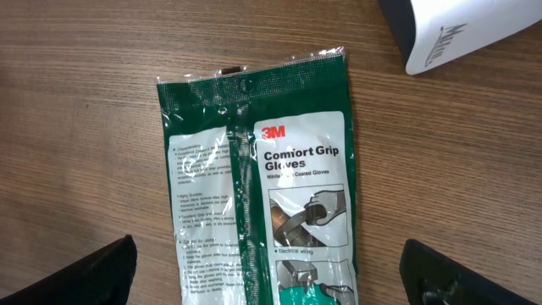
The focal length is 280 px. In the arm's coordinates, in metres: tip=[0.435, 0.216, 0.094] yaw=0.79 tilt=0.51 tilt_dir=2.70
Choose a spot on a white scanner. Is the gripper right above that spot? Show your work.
White scanner: at (443, 29)
Spot straight below the gripper: (292, 211)
Error right in the image ≈ 0.078 m
Error up in the image ≈ 0.098 m
Image right, in the arm's axes = (cos(yaw), sin(yaw)) = (cos(0.79), sin(0.79)) = (0.704, 0.710)
Image up, in the arm's axes = (-sin(yaw), cos(yaw)) = (-0.710, 0.704)
Move = error right * image right + error up * image up = 0.078 * (0.704, 0.710) + 0.098 * (-0.710, 0.704) = (-0.015, 0.124) m
New position = tip + move = (0.435, 0.216) + (-0.015, 0.124) = (0.420, 0.340) m
Length of the move = sqrt((-0.015)^2 + 0.124^2) = 0.125 m
Lined up (within 0.02 m)? 0.125 >= 0.02, so no
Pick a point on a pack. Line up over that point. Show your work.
Pack: at (258, 138)
Spot straight below the gripper: (292, 211)
Error right in the image ≈ -0.024 m
Error up in the image ≈ 0.048 m
Image right, in the arm's axes = (cos(yaw), sin(yaw)) = (cos(0.79), sin(0.79)) = (0.704, 0.710)
Image up, in the arm's axes = (-sin(yaw), cos(yaw)) = (-0.710, 0.704)
Move = error right * image right + error up * image up = -0.024 * (0.704, 0.710) + 0.048 * (-0.710, 0.704) = (-0.051, 0.017) m
New position = tip + move = (0.435, 0.216) + (-0.051, 0.017) = (0.384, 0.233) m
Length of the move = sqrt((-0.051)^2 + 0.017^2) = 0.054 m
Lined up before the move (within 0.02 m)? 0.054 >= 0.02, so no
